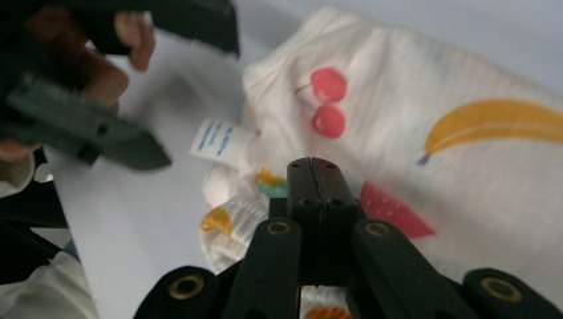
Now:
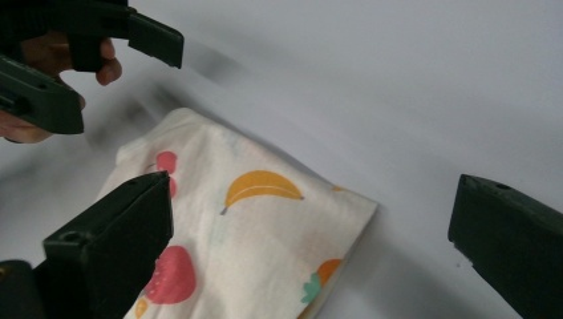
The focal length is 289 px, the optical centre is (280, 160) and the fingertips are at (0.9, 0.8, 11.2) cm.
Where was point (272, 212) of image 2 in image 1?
[528, 164]
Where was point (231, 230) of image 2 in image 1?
[440, 189]
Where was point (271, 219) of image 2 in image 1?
[525, 176]
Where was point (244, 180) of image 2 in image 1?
[467, 114]
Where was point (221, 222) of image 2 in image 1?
[418, 176]
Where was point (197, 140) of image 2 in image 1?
[375, 50]
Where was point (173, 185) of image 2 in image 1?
[340, 118]
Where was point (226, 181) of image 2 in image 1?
[428, 115]
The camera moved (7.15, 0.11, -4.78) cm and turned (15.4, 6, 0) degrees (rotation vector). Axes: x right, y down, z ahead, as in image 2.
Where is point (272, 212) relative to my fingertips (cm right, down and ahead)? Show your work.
In image 1: (528, 164)
Lens distortion: small
Without the rotation = (528, 164) rotated by (-15.4, -6, 0) degrees = (488, 240)
Disparity in x = 488 - 272 = 216 px
Pixels from centre = 488 - 280 = 208 px
Depth = (focal length · move right - pixels from centre · move ahead) / disparity = (289 · 7.15 - 208 · (-4.78)) / 216 = (2066.35 - (-994.24)) / 216 = 3060.59 / 216 = 14.2 cm
Right of the camera = (x - centre x) · depth / focal length = (272 - 280) · 14.2 / 289 = -0.4 cm
Down from the camera = (y - centre y) · depth / focal length = (212 - 160) · 14.2 / 289 = 2.6 cm
From the fingertips = (right, down, depth) - fingertips = (-0.4, 2.6, 14.2) - (0.9, 0.8, 11.2) = (-1.3, 1.8, 3.0) cm
Between the fingers? no
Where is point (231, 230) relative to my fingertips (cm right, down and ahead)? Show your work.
In image 1: (440, 189)
Lens distortion: small
Without the rotation = (440, 189) rotated by (-15.4, -6, 0) degrees = (411, 268)
Disparity in x = 411 - 231 = 180 px
Pixels from centre = 411 - 280 = 131 px
Depth = (focal length · move right - pixels from centre · move ahead) / disparity = (289 · 7.15 - 131 · (-4.78)) / 180 = (2066.35 - (-626.18)) / 180 = 2692.53 / 180 = 15.0 cm
Right of the camera = (x - centre x) · depth / focal length = (231 - 280) · 15.0 / 289 = -2.5 cm
Down from the camera = (y - centre y) · depth / focal length = (230 - 160) · 15.0 / 289 = 3.6 cm
From the fingertips = (right, down, depth) - fingertips = (-2.5, 3.6, 15.0) - (0.9, 0.8, 11.2) = (-3.4, 2.8, 3.8) cm
Between the fingers? no
